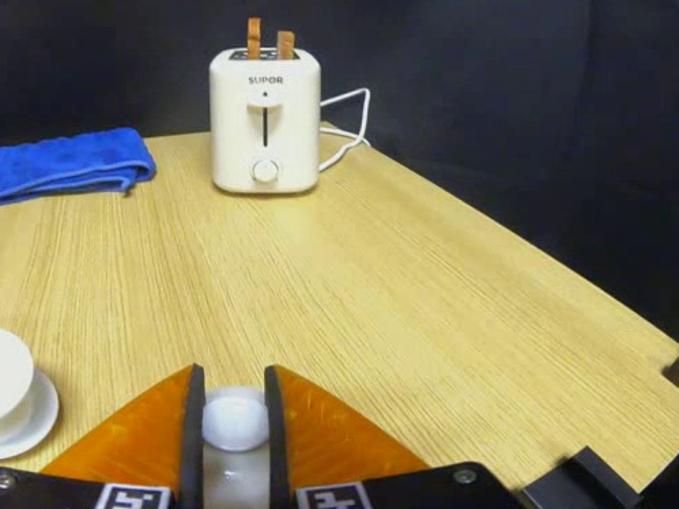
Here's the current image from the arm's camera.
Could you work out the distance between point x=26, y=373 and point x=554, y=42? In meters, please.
Roughly 0.882 m
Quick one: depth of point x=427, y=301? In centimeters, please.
Roughly 33.9 cm
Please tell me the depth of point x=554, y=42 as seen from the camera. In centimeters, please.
Roughly 64.4 cm
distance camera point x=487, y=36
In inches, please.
Roughly 26.5 in
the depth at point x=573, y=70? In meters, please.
Roughly 0.658 m
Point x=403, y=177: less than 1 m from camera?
Yes
